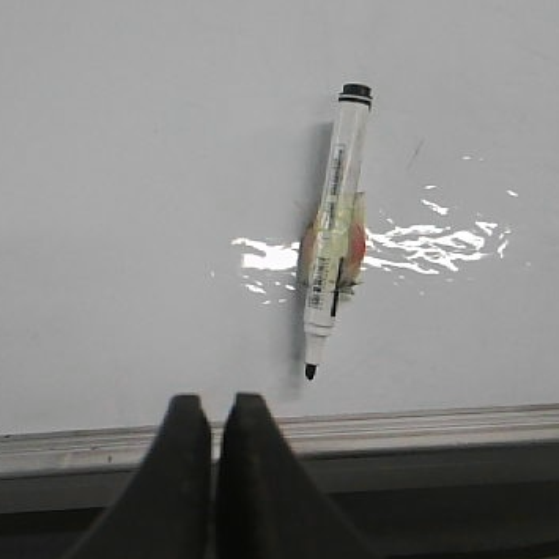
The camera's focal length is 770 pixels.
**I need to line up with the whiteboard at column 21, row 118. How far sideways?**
0.089 m to the left

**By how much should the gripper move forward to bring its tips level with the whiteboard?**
0.271 m

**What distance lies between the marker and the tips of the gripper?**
0.244 m

